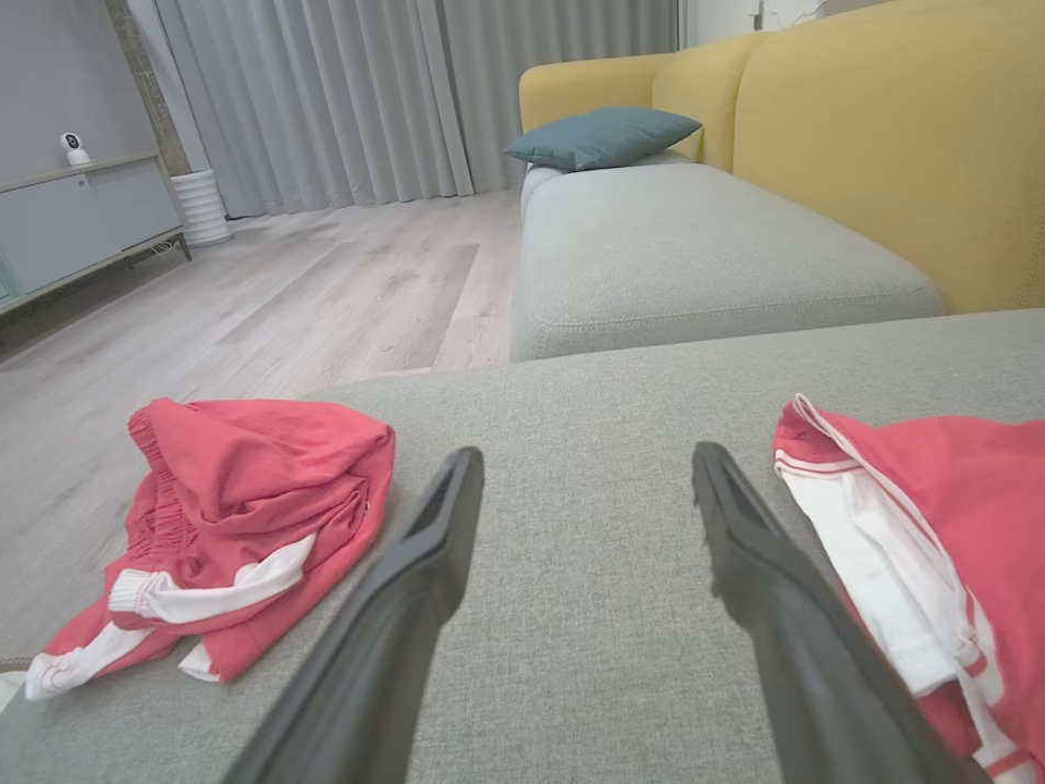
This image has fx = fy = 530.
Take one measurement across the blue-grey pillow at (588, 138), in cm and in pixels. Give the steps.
Actual size ~ 65.1 cm
Edges: (506, 148), (700, 126)
Size in the image = sqrt((700 - 506)**2 + (148 - 126)**2) = 195 px
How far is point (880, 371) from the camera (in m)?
0.389
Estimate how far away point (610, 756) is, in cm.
19.3
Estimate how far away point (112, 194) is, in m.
2.121
